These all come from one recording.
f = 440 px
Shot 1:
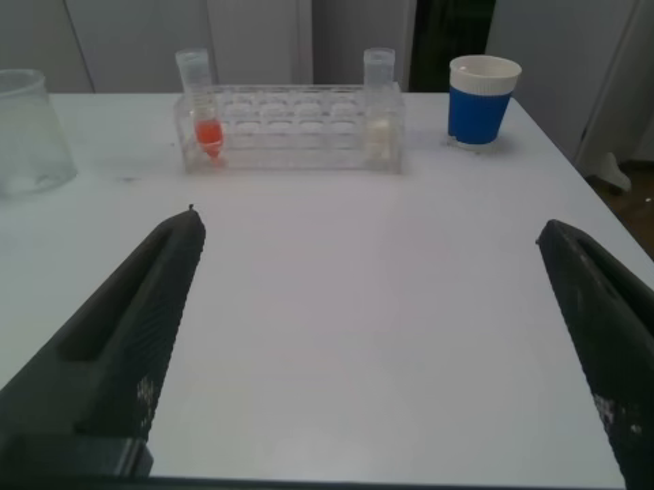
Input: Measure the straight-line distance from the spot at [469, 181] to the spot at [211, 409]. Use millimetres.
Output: Roughly 343mm
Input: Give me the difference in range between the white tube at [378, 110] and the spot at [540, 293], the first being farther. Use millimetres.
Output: Roughly 119mm
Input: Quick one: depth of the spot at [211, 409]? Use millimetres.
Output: Roughly 272mm
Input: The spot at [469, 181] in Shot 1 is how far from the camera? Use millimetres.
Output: Roughly 470mm
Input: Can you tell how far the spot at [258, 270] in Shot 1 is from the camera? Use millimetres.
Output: Roughly 368mm
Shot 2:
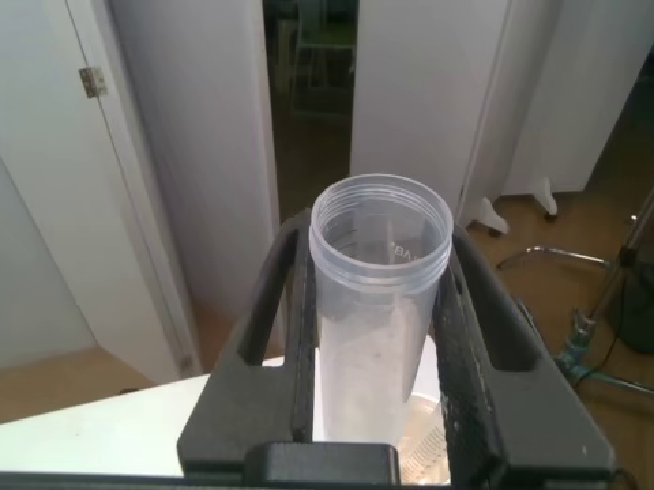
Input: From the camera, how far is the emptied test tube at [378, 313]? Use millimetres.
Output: Roughly 109mm
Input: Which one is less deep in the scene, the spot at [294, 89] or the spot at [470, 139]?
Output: The spot at [470, 139]
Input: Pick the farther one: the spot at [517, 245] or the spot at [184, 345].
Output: The spot at [517, 245]
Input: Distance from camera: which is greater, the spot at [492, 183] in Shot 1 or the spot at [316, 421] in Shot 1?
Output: The spot at [492, 183] in Shot 1
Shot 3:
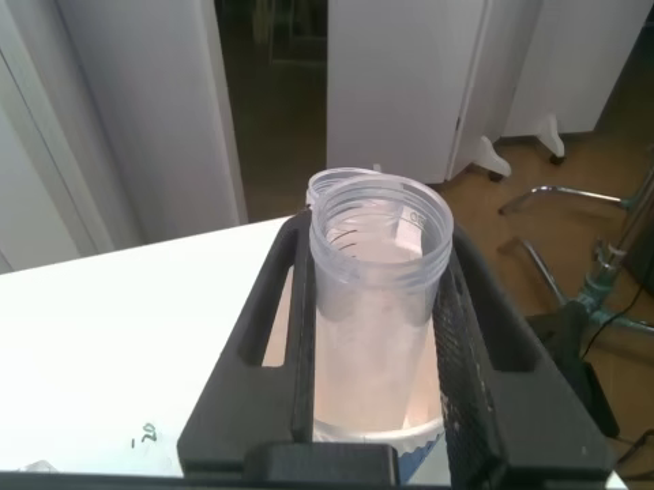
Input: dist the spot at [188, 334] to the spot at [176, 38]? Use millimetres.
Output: Roughly 669mm
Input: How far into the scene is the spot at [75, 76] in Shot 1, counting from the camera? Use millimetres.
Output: Roughly 1377mm
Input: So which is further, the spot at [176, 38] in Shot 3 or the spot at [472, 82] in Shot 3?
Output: The spot at [472, 82] in Shot 3
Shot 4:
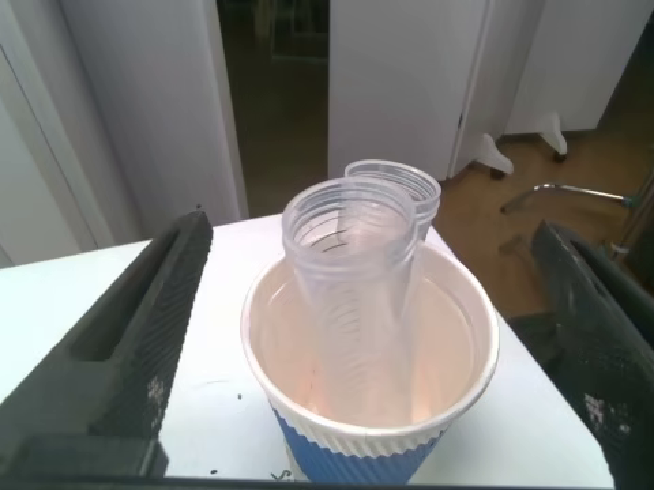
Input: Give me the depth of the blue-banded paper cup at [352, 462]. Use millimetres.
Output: Roughly 125mm
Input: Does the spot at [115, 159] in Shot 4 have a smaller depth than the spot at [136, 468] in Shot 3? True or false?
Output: False
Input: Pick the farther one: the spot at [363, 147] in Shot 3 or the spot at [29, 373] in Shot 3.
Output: The spot at [363, 147] in Shot 3
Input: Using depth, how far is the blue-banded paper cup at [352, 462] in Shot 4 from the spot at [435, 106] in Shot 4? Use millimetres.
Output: Roughly 1271mm
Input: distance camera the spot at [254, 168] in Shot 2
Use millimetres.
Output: Roughly 975mm
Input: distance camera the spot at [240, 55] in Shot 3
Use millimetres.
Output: Roughly 2344mm
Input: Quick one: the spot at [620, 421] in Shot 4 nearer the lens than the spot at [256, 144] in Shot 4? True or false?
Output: True
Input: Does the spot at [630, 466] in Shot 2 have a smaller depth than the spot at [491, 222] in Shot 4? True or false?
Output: True
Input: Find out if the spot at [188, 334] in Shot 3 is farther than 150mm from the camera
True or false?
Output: True
